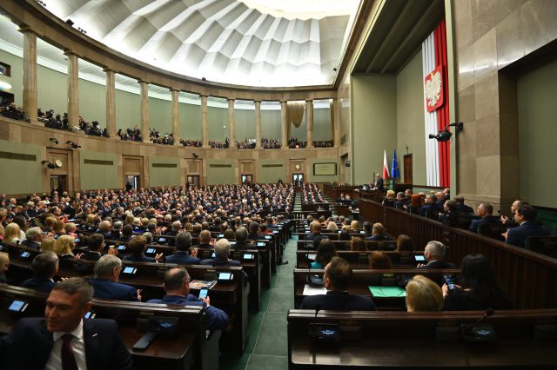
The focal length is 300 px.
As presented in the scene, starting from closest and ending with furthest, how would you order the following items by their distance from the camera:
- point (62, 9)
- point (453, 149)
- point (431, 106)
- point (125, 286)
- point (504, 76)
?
point (125, 286) → point (504, 76) → point (453, 149) → point (431, 106) → point (62, 9)

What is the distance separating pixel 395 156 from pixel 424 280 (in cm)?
1621

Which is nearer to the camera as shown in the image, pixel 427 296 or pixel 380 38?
pixel 427 296

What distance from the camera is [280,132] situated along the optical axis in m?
35.1

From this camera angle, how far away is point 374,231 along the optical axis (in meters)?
5.09

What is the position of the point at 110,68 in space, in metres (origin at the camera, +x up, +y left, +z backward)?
(7.66, 11.02, -19.70)

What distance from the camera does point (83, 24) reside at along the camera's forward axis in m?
18.5

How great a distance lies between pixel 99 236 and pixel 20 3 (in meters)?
16.1

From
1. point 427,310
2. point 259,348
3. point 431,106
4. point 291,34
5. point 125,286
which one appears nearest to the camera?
point 427,310

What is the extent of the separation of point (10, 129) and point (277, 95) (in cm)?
2148

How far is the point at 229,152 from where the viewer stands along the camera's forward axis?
28.1 metres

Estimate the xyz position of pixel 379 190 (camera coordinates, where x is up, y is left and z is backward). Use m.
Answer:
(-0.26, -4.60, -13.67)

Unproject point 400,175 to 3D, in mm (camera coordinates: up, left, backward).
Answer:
(578, -7062, -17391)

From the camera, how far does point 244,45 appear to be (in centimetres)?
2722

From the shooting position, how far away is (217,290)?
10.5ft

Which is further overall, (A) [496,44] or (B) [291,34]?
(B) [291,34]

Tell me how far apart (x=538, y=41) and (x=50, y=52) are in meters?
24.6

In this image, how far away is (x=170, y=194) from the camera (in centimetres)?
1777

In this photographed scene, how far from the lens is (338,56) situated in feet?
92.6

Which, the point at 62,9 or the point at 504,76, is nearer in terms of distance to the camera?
the point at 504,76

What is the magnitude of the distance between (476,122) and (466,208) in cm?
243

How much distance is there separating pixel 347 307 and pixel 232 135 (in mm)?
27010

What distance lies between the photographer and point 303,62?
29734 millimetres
